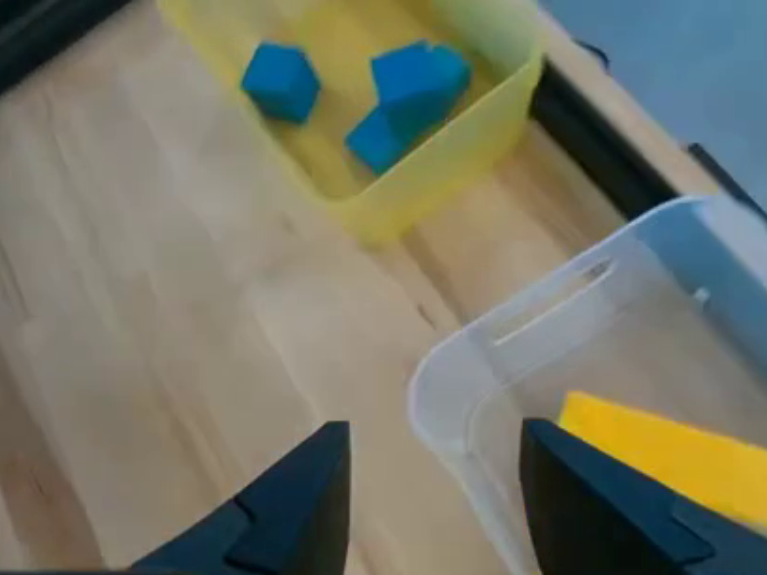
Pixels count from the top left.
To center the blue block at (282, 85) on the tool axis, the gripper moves 6.6 centimetres left and 6.9 centimetres up.
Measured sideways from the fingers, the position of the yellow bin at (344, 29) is 3.4 centimetres left.
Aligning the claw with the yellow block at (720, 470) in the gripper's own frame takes 12.6 centimetres right and 7.9 centimetres down.
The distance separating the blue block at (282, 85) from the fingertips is 28.3 centimetres.
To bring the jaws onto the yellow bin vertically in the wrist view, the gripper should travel 10.4 centimetres up.
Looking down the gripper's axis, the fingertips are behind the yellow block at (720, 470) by 11.4 centimetres.
